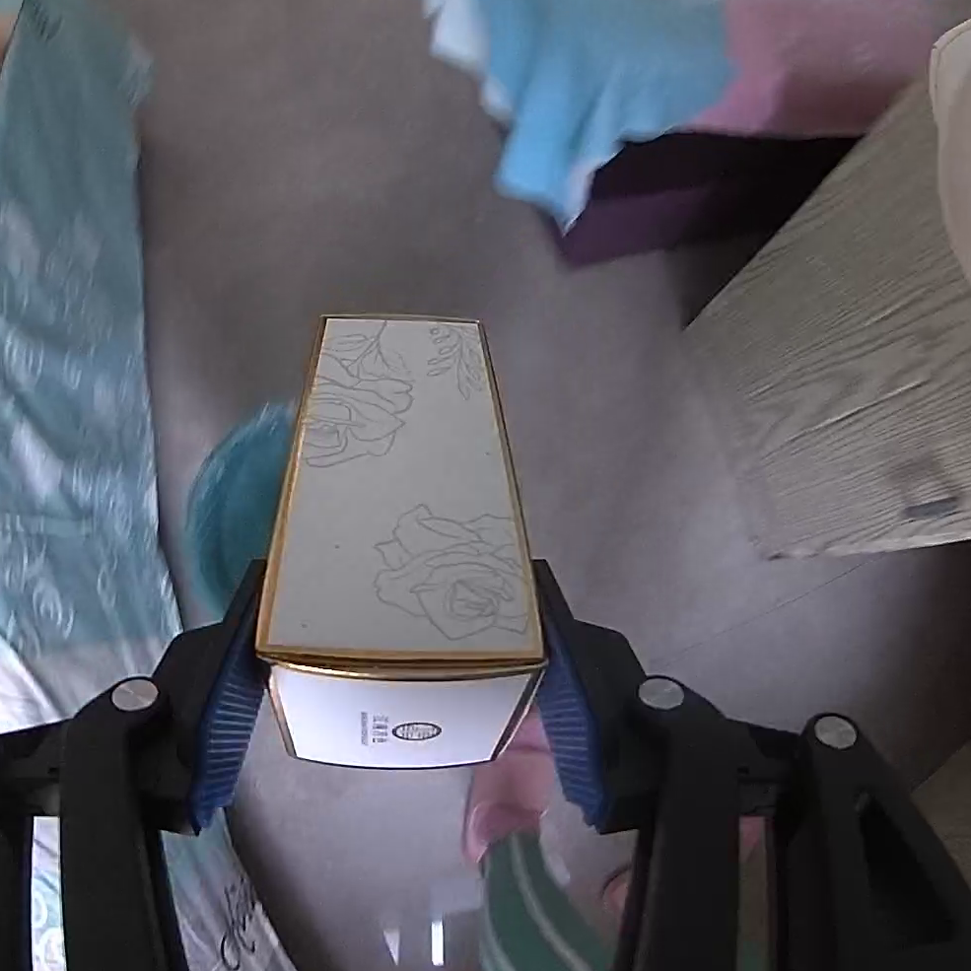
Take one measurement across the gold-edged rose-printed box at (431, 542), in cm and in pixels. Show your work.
Actual span ≈ 4.5 cm
Opposite edges: (272, 542), (525, 542)
Span in pixels = 525 - 272 = 253 px
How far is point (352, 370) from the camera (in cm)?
14.3
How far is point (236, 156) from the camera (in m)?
0.90
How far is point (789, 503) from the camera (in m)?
0.63
